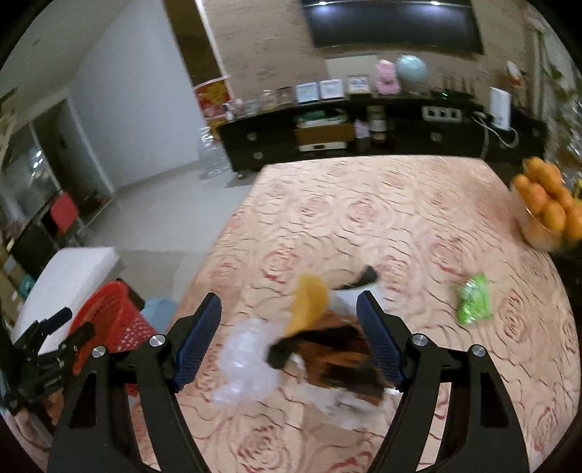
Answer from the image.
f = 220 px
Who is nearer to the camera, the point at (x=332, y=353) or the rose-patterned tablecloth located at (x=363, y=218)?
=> The point at (x=332, y=353)
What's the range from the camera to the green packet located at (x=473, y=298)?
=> About 0.195 metres
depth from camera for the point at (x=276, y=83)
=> About 1.403 metres
